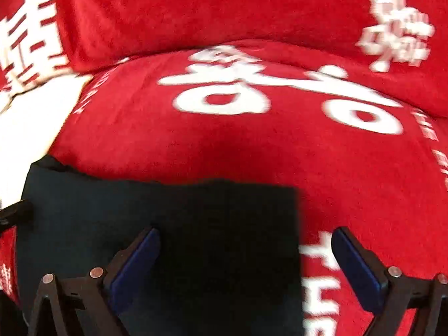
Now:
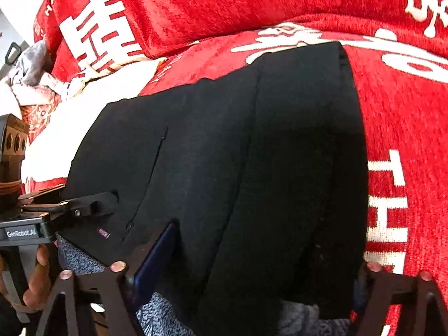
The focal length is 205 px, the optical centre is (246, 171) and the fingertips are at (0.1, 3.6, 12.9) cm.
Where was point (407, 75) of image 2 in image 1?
[350, 129]
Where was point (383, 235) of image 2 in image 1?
[315, 308]
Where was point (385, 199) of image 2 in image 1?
[317, 280]
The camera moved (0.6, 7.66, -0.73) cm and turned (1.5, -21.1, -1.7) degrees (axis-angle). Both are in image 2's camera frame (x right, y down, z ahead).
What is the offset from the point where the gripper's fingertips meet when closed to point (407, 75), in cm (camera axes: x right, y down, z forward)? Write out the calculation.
In image 1: (350, 129)
Lens distortion: too large to triangulate
Depth ≈ 17.0 cm
Right of the camera ≈ 19.7 cm
Down from the camera ≈ -11.7 cm
Offset = (right, down, depth) - fingertips = (19.7, -11.7, 17.0) - (0.1, 3.6, 12.9) = (19.6, -15.3, 4.1) cm
Would the fingertips close on that exact spot? no
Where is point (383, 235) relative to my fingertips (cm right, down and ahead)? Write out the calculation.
In image 1: (315, 308)
Lens distortion: too large to triangulate
Depth ≈ 11.0 cm
Right of the camera ≈ 9.2 cm
Down from the camera ≈ 4.3 cm
Offset = (right, down, depth) - fingertips = (9.2, 4.3, 11.0) - (0.1, 3.6, 12.9) = (9.1, 0.7, -1.9) cm
Would the fingertips close on that exact spot? no
